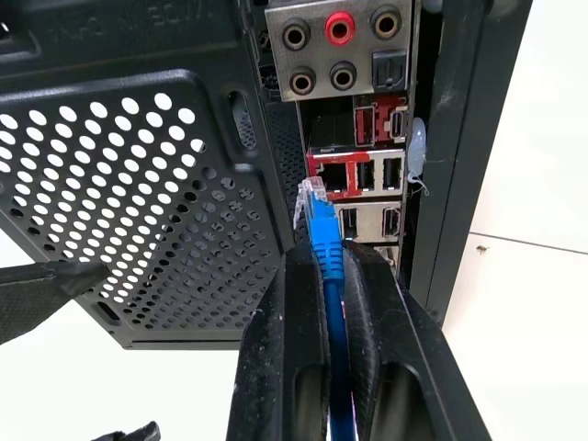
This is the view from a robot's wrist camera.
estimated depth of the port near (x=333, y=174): 131 mm
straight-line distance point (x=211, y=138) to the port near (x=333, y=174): 44 mm
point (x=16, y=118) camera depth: 114 mm
